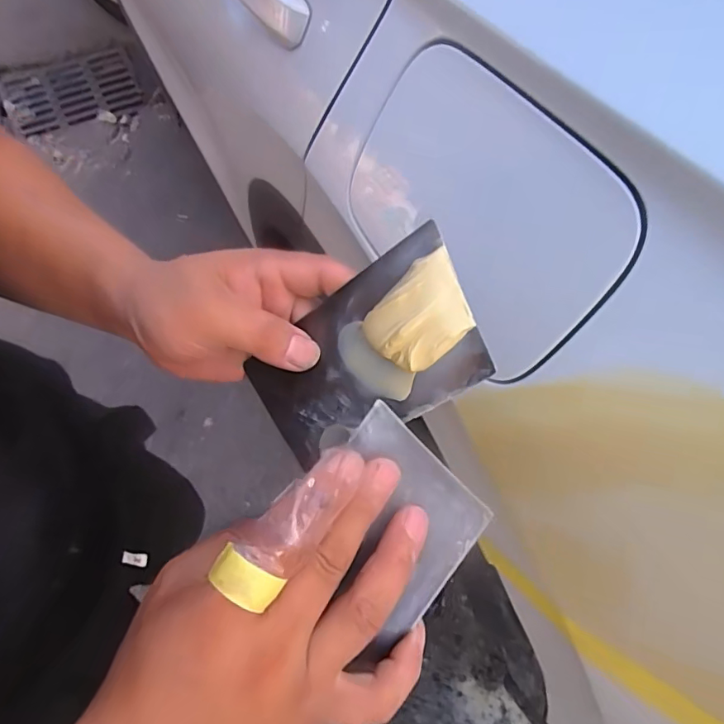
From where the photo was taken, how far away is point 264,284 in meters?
0.262

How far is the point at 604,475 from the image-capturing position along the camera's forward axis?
1.009 ft

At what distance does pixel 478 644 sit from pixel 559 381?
1.037 metres

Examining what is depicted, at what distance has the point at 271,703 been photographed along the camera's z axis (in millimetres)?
193

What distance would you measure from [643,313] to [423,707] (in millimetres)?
1119

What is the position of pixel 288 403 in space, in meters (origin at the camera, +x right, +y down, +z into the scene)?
(-0.041, 0.023, 0.288)

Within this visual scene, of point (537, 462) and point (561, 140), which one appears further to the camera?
point (537, 462)

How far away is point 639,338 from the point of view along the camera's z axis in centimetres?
28.1

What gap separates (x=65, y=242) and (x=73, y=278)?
2.6cm

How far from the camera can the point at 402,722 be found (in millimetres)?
1075

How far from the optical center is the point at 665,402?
0.272 meters

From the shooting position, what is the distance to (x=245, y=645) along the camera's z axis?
18.8 cm

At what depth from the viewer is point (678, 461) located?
0.274m

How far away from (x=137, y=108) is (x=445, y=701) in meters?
2.588

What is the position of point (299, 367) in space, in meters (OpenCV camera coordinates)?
(-0.032, 0.003, 0.269)

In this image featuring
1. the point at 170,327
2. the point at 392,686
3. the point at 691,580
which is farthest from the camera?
the point at 691,580

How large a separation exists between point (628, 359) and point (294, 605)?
217mm

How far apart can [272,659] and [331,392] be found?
127 mm

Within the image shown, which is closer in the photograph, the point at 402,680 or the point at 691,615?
the point at 402,680

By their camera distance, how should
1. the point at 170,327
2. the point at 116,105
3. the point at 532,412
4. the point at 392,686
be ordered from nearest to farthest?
the point at 392,686 → the point at 170,327 → the point at 532,412 → the point at 116,105

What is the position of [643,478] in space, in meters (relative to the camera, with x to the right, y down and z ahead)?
(0.158, 0.066, 0.290)

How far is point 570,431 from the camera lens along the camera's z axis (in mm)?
320

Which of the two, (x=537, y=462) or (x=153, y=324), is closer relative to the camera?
(x=153, y=324)
